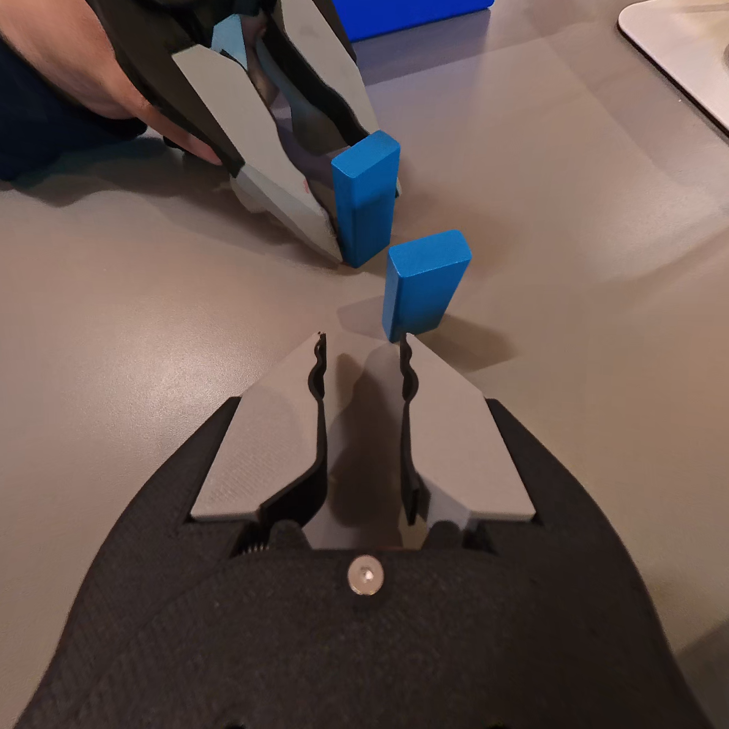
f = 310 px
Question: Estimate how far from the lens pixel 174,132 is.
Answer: 15.6 cm

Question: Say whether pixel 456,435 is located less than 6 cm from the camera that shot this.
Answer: no

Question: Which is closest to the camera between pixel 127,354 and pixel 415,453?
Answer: pixel 415,453

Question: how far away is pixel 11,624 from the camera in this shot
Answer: 12.8 cm

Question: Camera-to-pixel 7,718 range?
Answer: 11.8 cm

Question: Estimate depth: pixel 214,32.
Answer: 13.7 cm

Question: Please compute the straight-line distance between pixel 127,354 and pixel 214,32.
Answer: 16.0 cm

